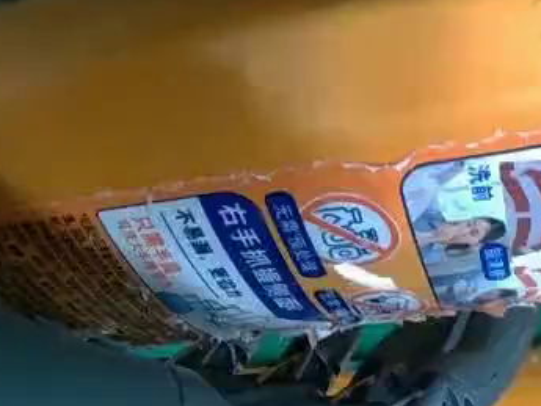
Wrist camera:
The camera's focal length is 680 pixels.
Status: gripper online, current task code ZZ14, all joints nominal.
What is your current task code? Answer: My current task code is ZZ14.
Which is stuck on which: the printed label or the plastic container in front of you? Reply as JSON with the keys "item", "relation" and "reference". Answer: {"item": "printed label", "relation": "on", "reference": "plastic container"}
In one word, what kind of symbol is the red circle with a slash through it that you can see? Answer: Prohibition
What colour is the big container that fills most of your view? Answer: Orange
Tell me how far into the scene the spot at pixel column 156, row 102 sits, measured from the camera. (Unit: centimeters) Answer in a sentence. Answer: Measured from the camera, the spot at pixel column 156, row 102 is 12.3 centimeters away.
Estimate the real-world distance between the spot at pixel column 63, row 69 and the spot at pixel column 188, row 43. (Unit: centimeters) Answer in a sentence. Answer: A string stretched from the spot at pixel column 63, row 69 to the spot at pixel column 188, row 43 would measure 2.3 centimeters.
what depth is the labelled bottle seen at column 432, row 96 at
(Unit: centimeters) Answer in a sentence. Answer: Along the camera's viewing axis, the labelled bottle seen at column 432, row 96 is 11.0 centimeters out.
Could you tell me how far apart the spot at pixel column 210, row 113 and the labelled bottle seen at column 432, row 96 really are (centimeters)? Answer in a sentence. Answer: The actual distance between the spot at pixel column 210, row 113 and the labelled bottle seen at column 432, row 96 is close to 3.8 centimeters.
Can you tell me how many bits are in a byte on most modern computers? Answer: Eight bits
